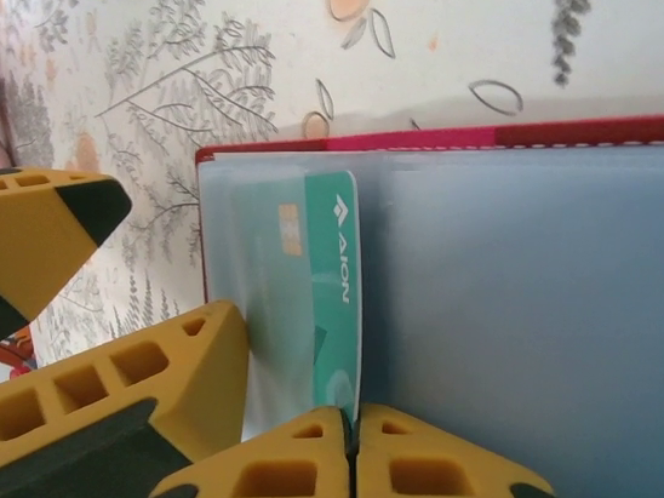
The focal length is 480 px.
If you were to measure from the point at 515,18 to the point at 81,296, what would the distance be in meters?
0.329

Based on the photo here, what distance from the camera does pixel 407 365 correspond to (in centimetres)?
8.9

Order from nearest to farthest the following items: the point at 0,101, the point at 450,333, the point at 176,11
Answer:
the point at 450,333 → the point at 176,11 → the point at 0,101

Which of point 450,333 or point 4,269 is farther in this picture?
point 4,269

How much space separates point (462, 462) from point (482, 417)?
0.47 inches

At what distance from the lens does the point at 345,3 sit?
0.097m

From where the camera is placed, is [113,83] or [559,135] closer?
[559,135]

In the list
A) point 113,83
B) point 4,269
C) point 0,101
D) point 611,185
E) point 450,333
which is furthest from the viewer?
point 0,101

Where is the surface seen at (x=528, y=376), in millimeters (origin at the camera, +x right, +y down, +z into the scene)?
(30, 19, 71)

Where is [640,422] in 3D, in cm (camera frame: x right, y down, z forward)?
(4.1, 2.3, 6.1)

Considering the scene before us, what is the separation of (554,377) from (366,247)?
40mm

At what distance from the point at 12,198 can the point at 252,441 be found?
14.1cm

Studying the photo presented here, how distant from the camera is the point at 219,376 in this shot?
10.9cm

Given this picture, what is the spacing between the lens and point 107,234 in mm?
192

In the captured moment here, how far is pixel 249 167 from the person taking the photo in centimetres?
11.9

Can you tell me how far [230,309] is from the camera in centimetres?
11.8

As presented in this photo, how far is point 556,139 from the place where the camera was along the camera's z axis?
0.223 feet

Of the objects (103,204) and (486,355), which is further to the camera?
(103,204)

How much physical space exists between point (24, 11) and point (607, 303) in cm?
37.7

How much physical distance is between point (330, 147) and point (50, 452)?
7.9cm

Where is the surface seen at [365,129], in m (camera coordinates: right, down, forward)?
(0.007, -0.025, 0.099)

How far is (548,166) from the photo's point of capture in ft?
0.212

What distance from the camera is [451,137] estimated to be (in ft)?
0.270
